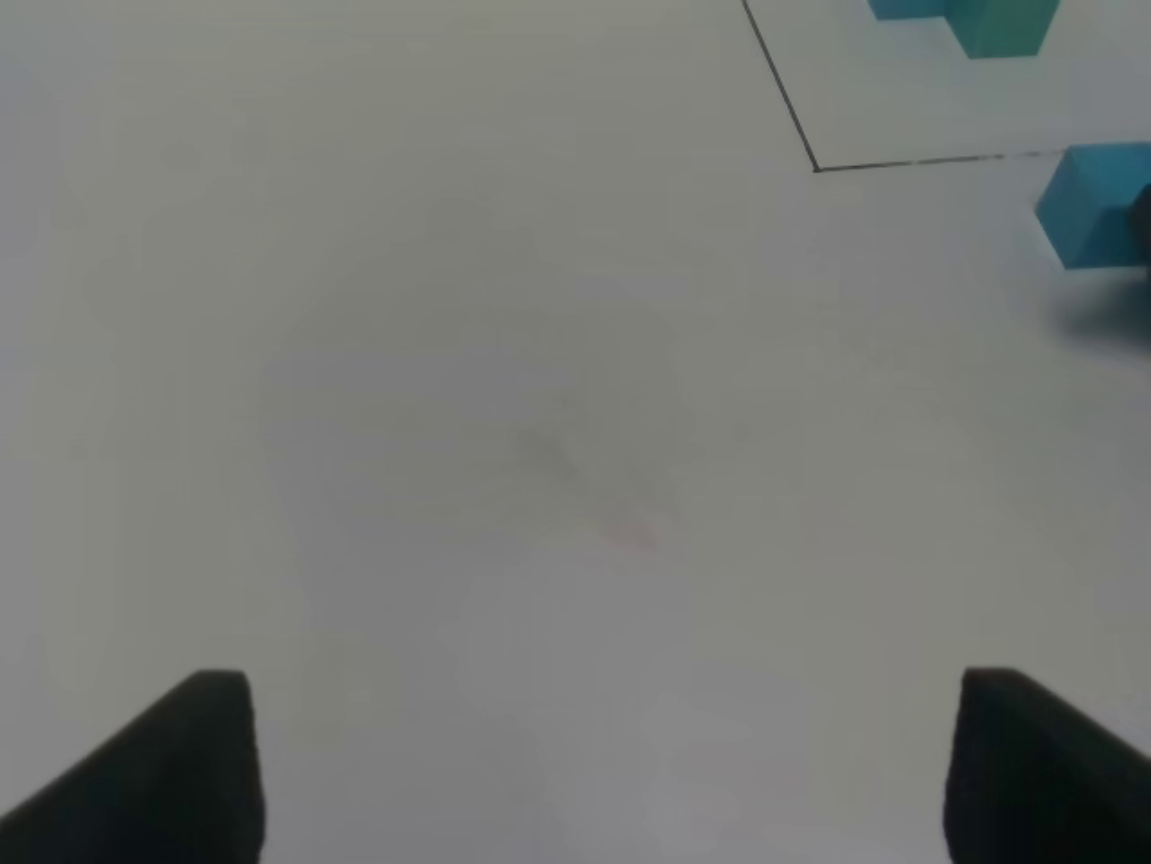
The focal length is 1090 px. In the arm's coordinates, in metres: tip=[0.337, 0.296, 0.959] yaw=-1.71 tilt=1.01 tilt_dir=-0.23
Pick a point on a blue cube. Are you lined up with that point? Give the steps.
Blue cube: at (1097, 202)
Going straight down, the gripper lands: below the picture
Gap right in the picture ≈ 0.253 m
Gap up in the picture ≈ 0.314 m
Picture right, in the arm's axes = (cos(yaw), sin(yaw)) = (cos(-1.71), sin(-1.71)) = (-0.139, -0.990)
Picture up, in the arm's axes = (-sin(yaw), cos(yaw)) = (0.990, -0.139)
Move = gap right * picture right + gap up * picture up = 0.253 * (-0.139, -0.990) + 0.314 * (0.990, -0.139) = (0.276, -0.294) m
Goal = tip + move = (0.337, 0.296) + (0.276, -0.294) = (0.613, 0.002) m
Distance to move = sqrt(0.276^2 + (-0.294)^2) = 0.403 m
Lined up (within 0.02 m)? 0.403 >= 0.02, so no
